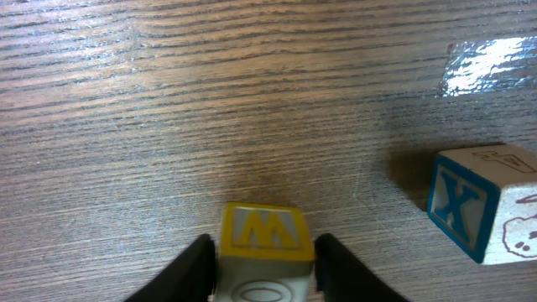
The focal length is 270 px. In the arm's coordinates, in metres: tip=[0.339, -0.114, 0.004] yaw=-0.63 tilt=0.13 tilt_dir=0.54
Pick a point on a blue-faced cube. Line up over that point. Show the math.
Blue-faced cube: at (482, 210)
Spot straight below the gripper: (266, 248)
Error right in the image: about 0.069 m
Error up in the image: about 0.017 m
Image right, in the arm's axes = (cos(yaw), sin(yaw)) = (cos(-0.63), sin(-0.63)) = (0.808, -0.589)
Image up, in the arm's axes = (-sin(yaw), cos(yaw)) = (0.589, 0.808)
Move = error right * image right + error up * image up = 0.069 * (0.808, -0.589) + 0.017 * (0.589, 0.808) = (0.066, -0.027) m
New position = tip + move = (0.339, -0.114) + (0.066, -0.027) = (0.405, -0.141) m
Length of the move = sqrt(0.066^2 + (-0.027)^2) = 0.071 m
Lined up before moving (within 0.02 m)? 0.071 >= 0.02, so no
